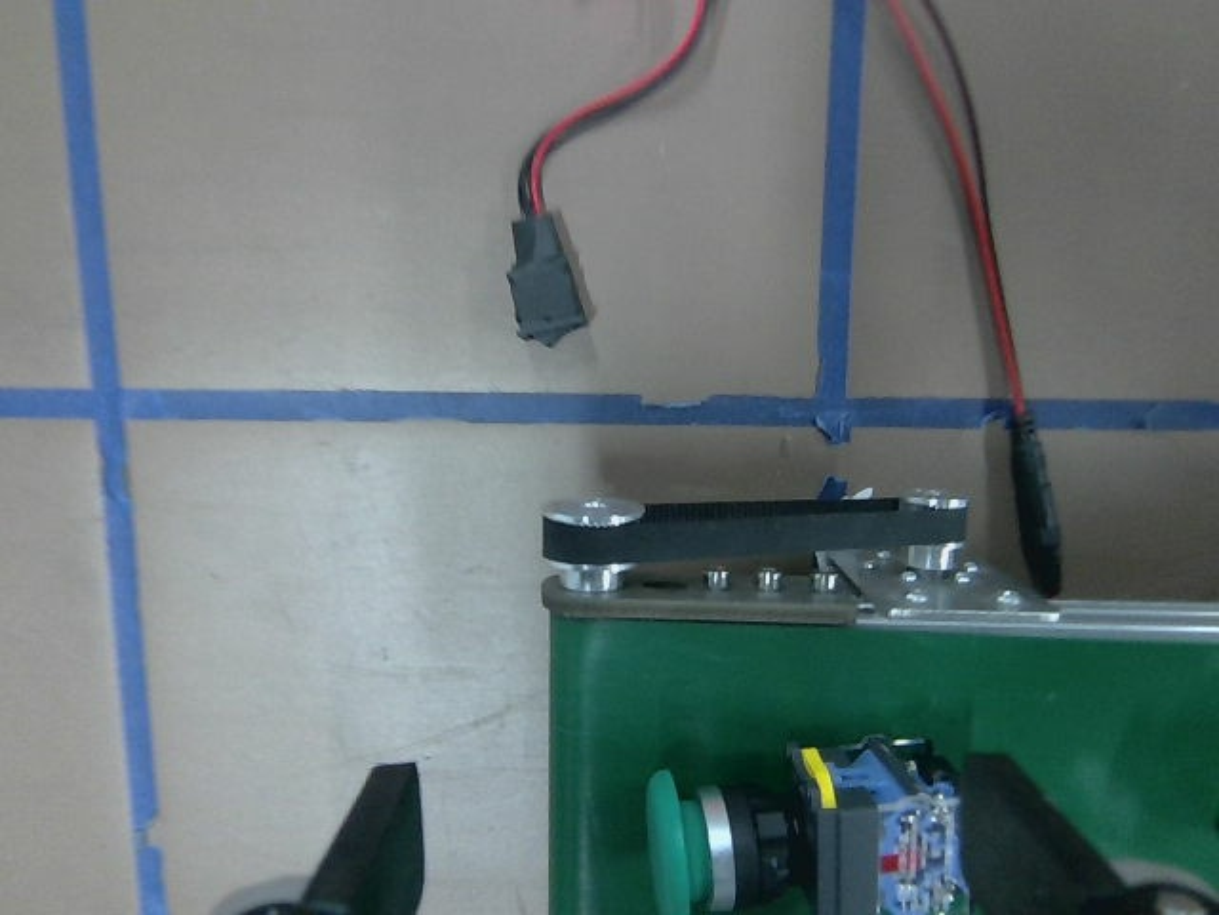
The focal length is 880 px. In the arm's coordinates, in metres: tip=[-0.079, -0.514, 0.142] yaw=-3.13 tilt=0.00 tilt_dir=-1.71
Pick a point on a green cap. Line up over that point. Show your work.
Green cap: at (679, 849)
Where the gripper would land: (664, 655)
Offset right in the picture ≈ 0.003 m
Offset up in the picture ≈ -0.042 m
Picture right, in the arm's axes = (cos(yaw), sin(yaw)) = (cos(-3.13), sin(-3.13)) = (-1.000, -0.012)
Picture up, in the arm's axes = (-sin(yaw), cos(yaw)) = (0.012, -1.000)
Move = offset right × picture right + offset up × picture up = 0.003 × (-1.000, -0.012) + (-0.042) × (0.012, -1.000) = (-0.004, 0.042) m
Target = tip + move = (-0.079, -0.514) + (-0.004, 0.042) = (-0.083, -0.472) m
Distance to move = √((-0.004)² + 0.042²) = 0.042 m
Lined up before moving (within 0.02 m)? 0.042 ≥ 0.02, so no
